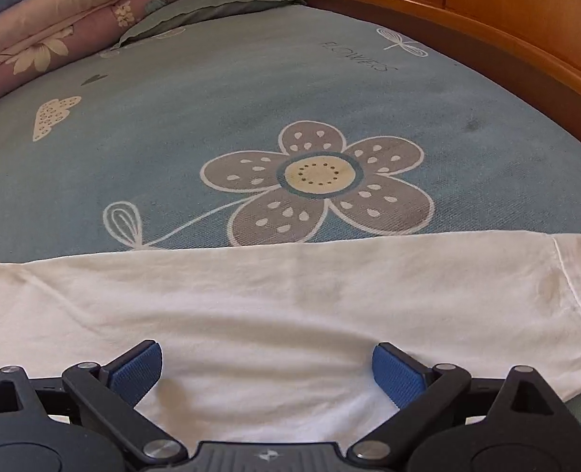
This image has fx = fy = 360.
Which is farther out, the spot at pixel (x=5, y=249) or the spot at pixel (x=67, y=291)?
spot at pixel (x=5, y=249)
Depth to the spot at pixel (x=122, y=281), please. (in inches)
7.1
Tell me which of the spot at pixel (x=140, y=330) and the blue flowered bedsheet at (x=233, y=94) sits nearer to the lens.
spot at pixel (x=140, y=330)
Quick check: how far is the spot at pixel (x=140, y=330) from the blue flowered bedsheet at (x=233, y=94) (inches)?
10.5
